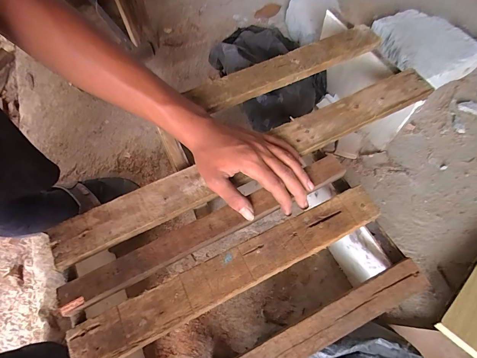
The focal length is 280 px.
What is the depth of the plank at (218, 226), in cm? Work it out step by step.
Edges: (57, 304), (340, 164)
Physical span ≈ 37.8 cm
Span in pixels = sqrt((340 - 57)^2 + (304 - 164)^2) = 316 px
Distance = focal length * physical span / span in pixels = 280 * 37.8 / 316 = 33.5 cm
